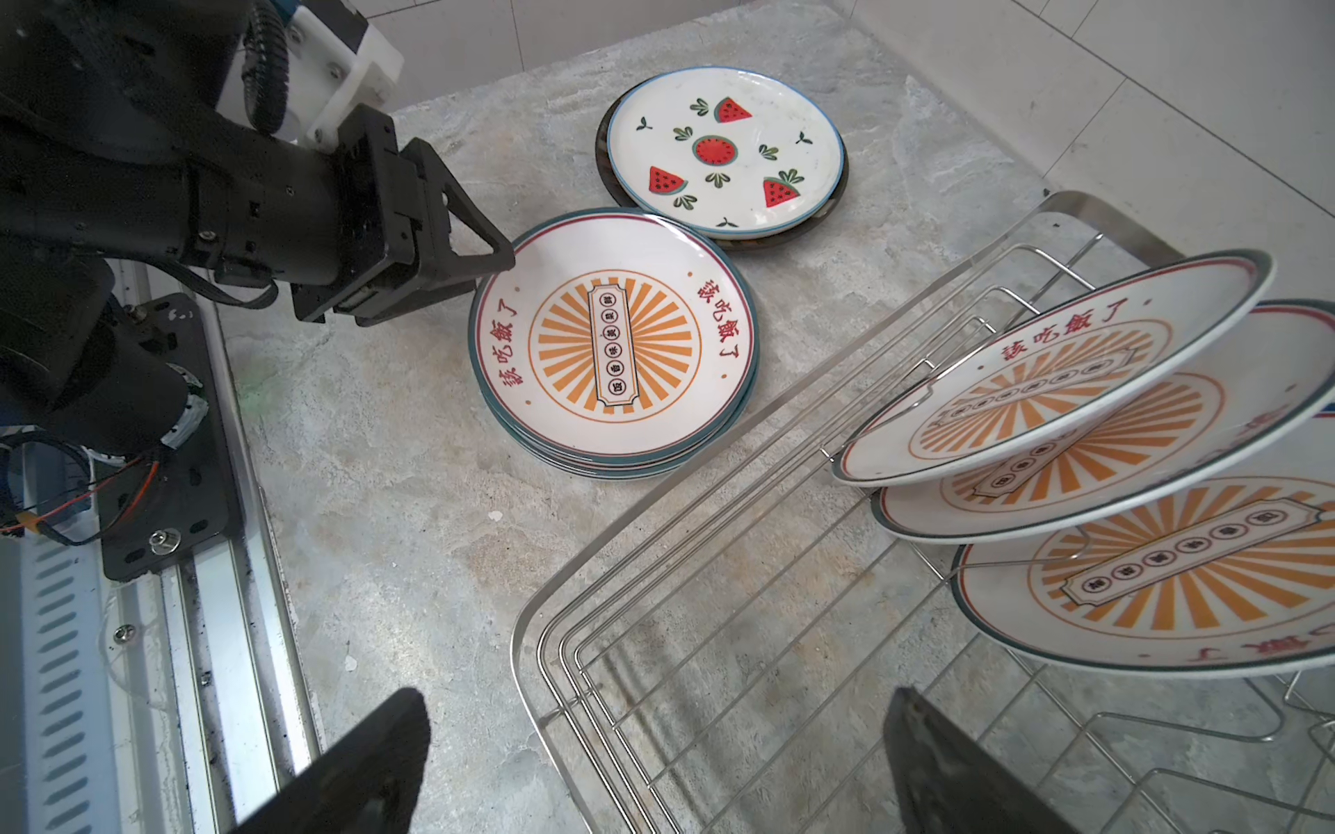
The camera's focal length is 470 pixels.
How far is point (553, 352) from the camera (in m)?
0.336
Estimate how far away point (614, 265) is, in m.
0.359
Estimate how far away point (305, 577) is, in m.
0.290
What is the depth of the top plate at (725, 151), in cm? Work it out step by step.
Physical span ≈ 20.7 cm
Opposite edges: (621, 104), (829, 196)
Span in the image = sqrt((829 - 621)^2 + (196 - 104)^2) = 227 px
Distance = focal length * physical span / span in the image = 470 * 20.7 / 227 = 42.9 cm
